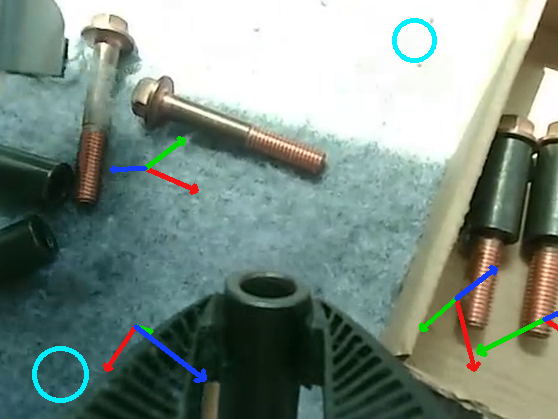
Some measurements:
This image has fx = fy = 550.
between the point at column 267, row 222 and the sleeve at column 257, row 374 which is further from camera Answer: the point at column 267, row 222
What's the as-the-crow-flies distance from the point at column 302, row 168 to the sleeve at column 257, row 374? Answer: 10.6 centimetres
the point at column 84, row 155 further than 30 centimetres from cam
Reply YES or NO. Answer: NO
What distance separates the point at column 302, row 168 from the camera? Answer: 20.6 centimetres
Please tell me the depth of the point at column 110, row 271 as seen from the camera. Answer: 19.7 centimetres
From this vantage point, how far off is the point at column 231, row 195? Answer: 20.5 centimetres
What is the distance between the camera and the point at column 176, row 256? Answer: 19.8 centimetres
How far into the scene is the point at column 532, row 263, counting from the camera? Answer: 18.4 centimetres
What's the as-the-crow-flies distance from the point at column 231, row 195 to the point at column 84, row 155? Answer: 5.6 centimetres
